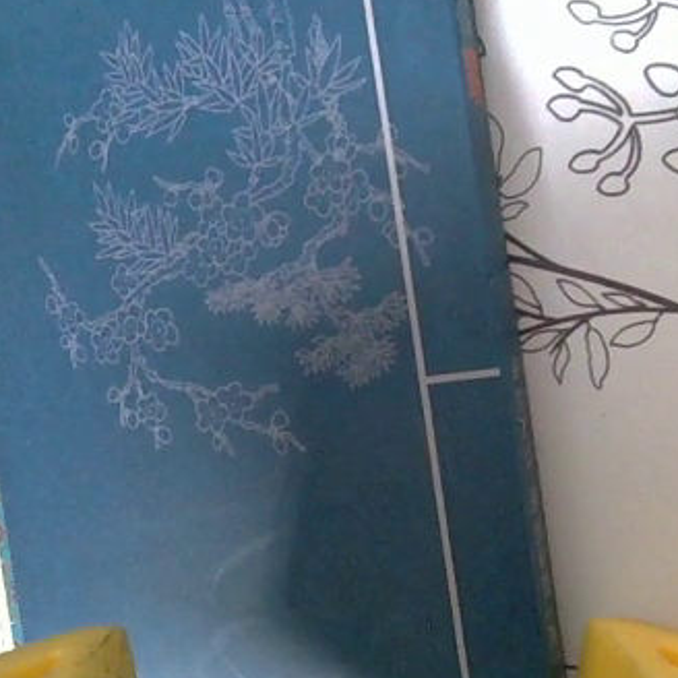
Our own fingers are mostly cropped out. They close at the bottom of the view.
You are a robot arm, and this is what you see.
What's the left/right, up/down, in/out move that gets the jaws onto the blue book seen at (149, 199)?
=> 0.028 m left, 0.044 m up and 0.039 m forward from the fingertips.
